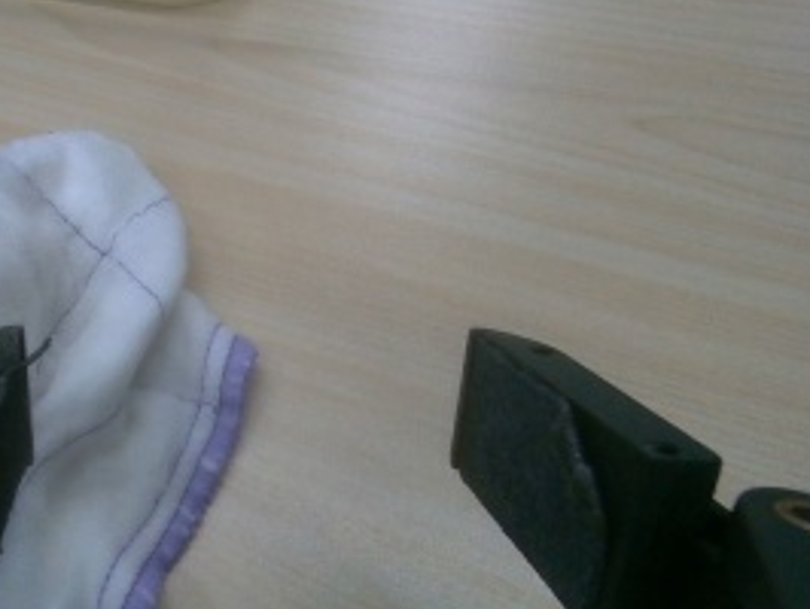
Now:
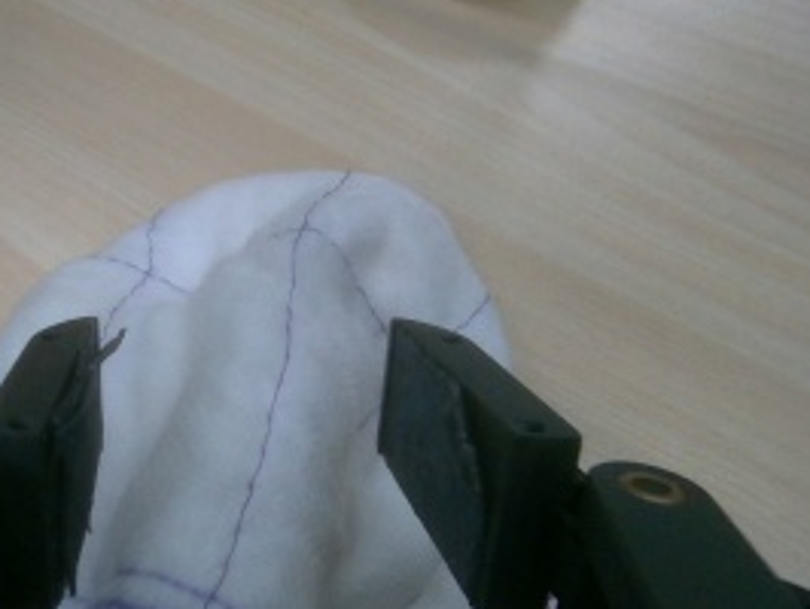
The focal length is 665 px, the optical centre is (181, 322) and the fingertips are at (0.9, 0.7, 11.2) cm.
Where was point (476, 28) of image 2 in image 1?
[171, 30]
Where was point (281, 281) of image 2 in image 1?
out of view
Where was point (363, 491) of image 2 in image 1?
[54, 338]
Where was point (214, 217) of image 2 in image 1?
out of view
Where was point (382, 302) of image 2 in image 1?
[67, 207]
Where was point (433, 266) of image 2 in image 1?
[108, 176]
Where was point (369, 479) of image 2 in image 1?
[61, 321]
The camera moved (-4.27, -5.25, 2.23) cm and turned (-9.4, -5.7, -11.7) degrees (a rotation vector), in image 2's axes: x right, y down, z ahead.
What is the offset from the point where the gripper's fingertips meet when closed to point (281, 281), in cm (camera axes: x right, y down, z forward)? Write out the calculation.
In image 1: out of view, so can't triangulate
Estimated depth ≈ 10.8 cm
Right of the camera = (x - centre x) × depth / focal length = (281 - 181) × 10.8 / 665 = 1.6 cm
Down from the camera = (y - centre y) × depth / focal length = (281 - 322) × 10.8 / 665 = -0.7 cm
Offset = (right, down, depth) - fingertips = (1.6, -0.7, 10.8) - (0.9, 0.7, 11.2) = (0.7, -1.4, -0.4) cm
Between the fingers? maybe
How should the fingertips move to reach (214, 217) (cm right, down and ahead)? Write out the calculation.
In image 1: out of view, so can't triangulate
Estimated depth ≈ 15.8 cm
Right of the camera = (x - centre x) × depth / focal length = (214 - 181) × 15.8 / 665 = 0.8 cm
Down from the camera = (y - centre y) × depth / focal length = (217 - 322) × 15.8 / 665 = -2.5 cm
Offset = (right, down, depth) - fingertips = (0.8, -2.5, 15.8) - (0.9, 0.7, 11.2) = (-0.1, -3.2, 4.6) cm
Between the fingers? no
